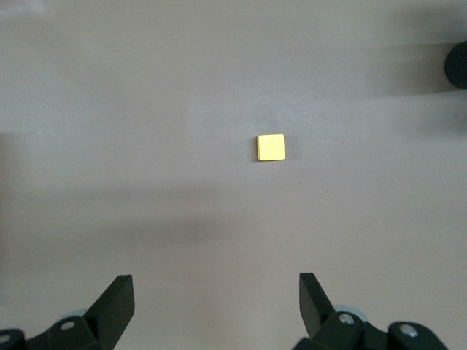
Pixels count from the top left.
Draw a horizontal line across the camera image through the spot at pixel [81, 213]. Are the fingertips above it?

no

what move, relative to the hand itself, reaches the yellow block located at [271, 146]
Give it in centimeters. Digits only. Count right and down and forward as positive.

[+8.6, -7.2, +40.1]

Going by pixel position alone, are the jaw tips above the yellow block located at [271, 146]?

no

